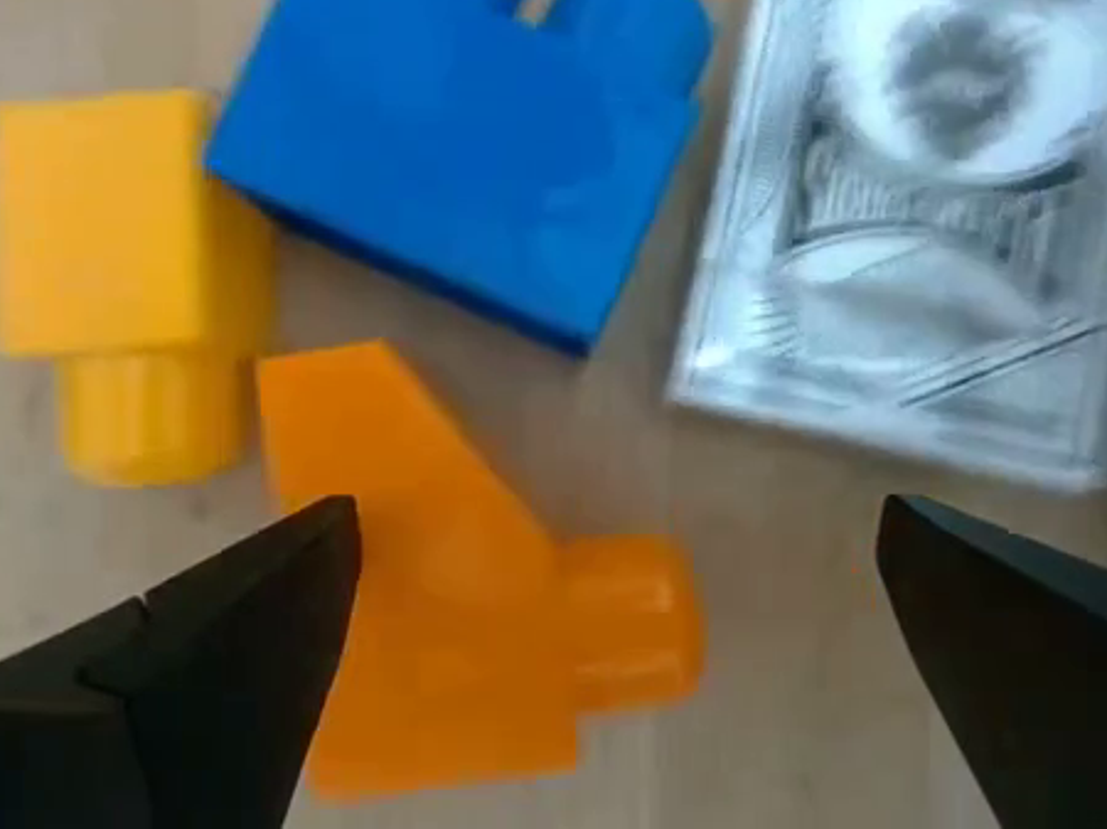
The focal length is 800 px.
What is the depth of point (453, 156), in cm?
11.4
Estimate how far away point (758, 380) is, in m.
0.123
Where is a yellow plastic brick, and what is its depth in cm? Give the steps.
Location: (121, 269)
Edge pixels: (125, 91), (140, 484)
Span in the image = √((140 - 125)² + (484 - 91)²) = 393 px
Physical span ≈ 5.9 cm
Depth = focal length · physical span / span in the image = 800 · 5.9 / 393 = 12.0 cm
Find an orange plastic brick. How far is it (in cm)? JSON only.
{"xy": [463, 589], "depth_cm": 11.0}
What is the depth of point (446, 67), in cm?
11.5
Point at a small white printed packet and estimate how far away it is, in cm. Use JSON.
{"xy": [950, 210], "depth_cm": 12.2}
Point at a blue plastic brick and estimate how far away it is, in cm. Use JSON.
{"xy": [458, 134], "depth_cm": 11.4}
